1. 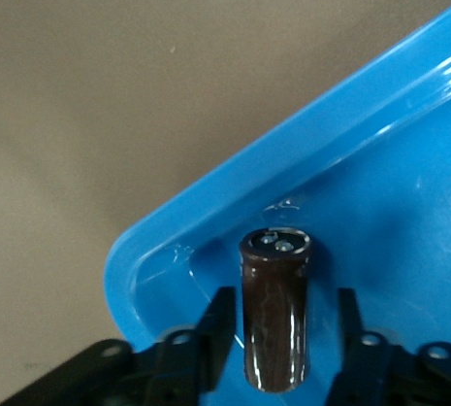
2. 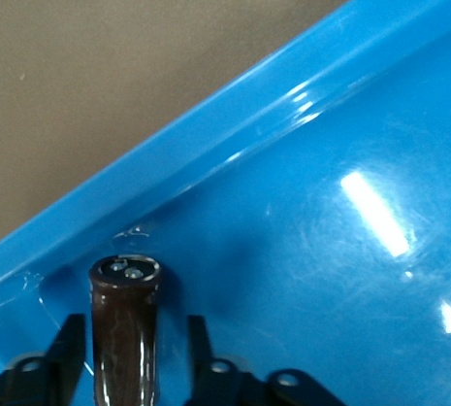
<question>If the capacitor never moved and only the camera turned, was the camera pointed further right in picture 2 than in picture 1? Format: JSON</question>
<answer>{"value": "yes"}</answer>
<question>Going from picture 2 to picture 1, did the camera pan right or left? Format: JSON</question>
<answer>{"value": "left"}</answer>
